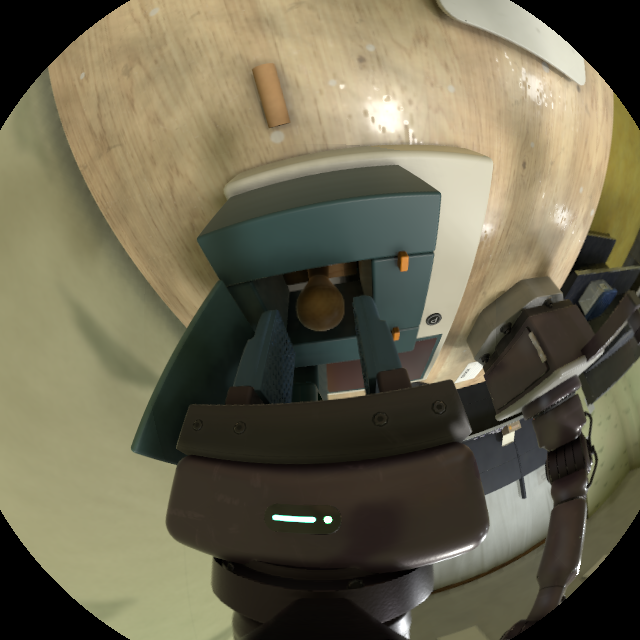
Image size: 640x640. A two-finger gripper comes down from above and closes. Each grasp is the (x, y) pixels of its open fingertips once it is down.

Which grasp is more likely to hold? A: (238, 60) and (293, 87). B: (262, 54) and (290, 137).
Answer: B

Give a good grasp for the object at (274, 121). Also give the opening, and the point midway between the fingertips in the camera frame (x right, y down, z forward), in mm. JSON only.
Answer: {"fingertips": [[248, 103], [297, 90]], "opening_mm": 41, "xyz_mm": [-37, -176, 111]}

